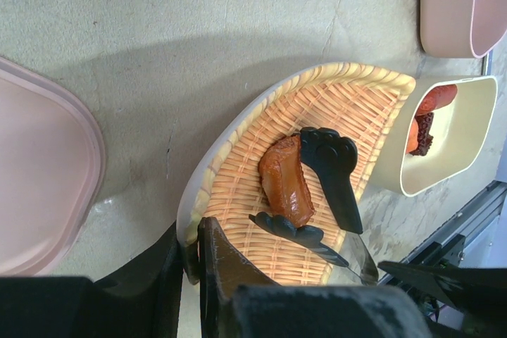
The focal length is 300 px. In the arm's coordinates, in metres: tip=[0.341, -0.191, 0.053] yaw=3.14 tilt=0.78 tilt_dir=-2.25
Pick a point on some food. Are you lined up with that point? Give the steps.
Food: at (279, 165)
Going straight down, the gripper lands at: (162, 196)
Error right in the image ≈ 0.070 m
Error up in the image ≈ 0.015 m
Image right, in the arm's axes = (cos(yaw), sin(yaw)) = (cos(3.14), sin(3.14)) = (-1.000, 0.002)
Image up, in the arm's axes = (-sin(yaw), cos(yaw)) = (-0.002, -1.000)
Move = error right * image right + error up * image up = 0.070 * (-1.000, 0.002) + 0.015 * (-0.002, -1.000) = (-0.070, -0.015) m
New position = tip + move = (0.341, -0.191) + (-0.070, -0.015) = (0.271, -0.206) m
Distance to move = sqrt((-0.070)^2 + (-0.015)^2) = 0.072 m
Lined up (within 0.02 m)? 0.072 >= 0.02, so no
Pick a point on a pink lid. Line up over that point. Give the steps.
Pink lid: at (8, 149)
Going straight down, the gripper lands at: (162, 196)
Error right in the image ≈ -0.074 m
Error up in the image ≈ 0.037 m
Image right, in the arm's axes = (cos(yaw), sin(yaw)) = (cos(3.14), sin(3.14)) = (-1.000, 0.002)
Image up, in the arm's axes = (-sin(yaw), cos(yaw)) = (-0.002, -1.000)
Move = error right * image right + error up * image up = -0.074 * (-1.000, 0.002) + 0.037 * (-0.002, -1.000) = (0.074, -0.037) m
New position = tip + move = (0.341, -0.191) + (0.074, -0.037) = (0.415, -0.228) m
Distance to move = sqrt(0.074^2 + (-0.037)^2) = 0.083 m
Lined up before the move (within 0.02 m)? 0.083 >= 0.02, so no
